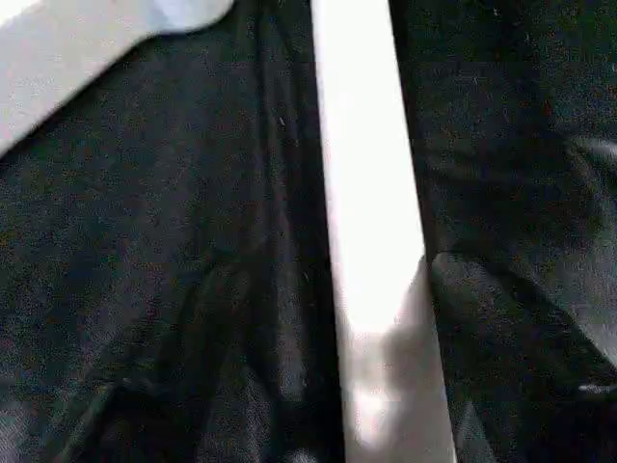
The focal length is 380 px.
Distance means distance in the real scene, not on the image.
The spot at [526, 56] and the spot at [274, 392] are 19.6 cm apart.
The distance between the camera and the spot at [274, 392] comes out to 10.9 cm.
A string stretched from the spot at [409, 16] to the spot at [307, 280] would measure 15.5 cm.
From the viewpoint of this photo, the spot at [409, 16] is 19.7 cm away.
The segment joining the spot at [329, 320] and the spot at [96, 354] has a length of 7.6 cm.
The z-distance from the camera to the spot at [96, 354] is 12.2 cm.
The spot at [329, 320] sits 12.2 cm from the camera.
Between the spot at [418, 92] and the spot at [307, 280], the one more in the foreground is the spot at [307, 280].
